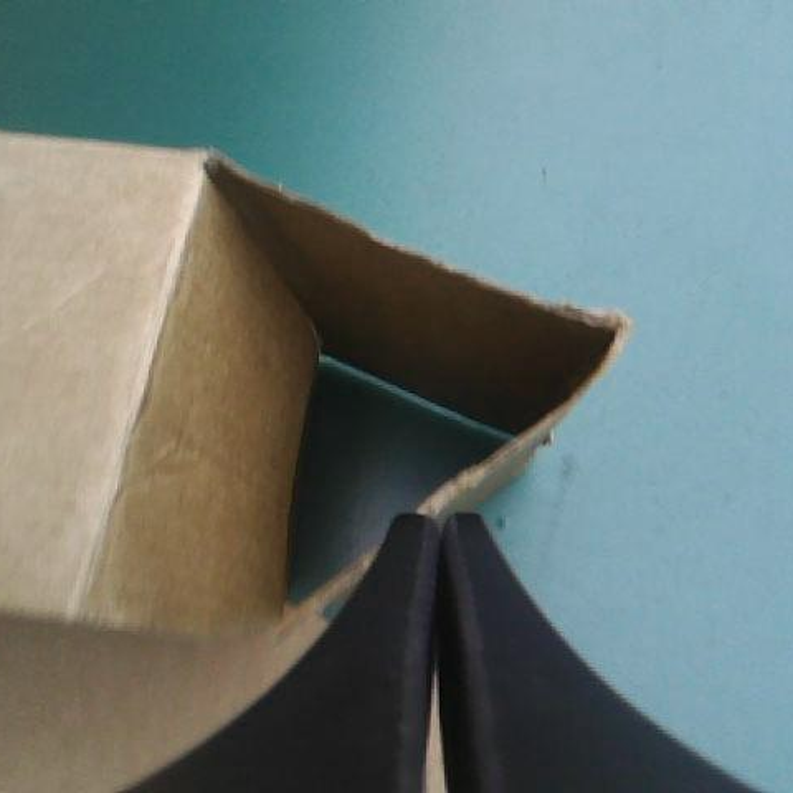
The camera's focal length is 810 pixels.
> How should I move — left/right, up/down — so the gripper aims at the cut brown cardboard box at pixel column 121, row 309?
Left by 6.5 cm and up by 2.3 cm
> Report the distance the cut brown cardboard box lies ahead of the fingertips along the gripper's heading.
5.9 cm
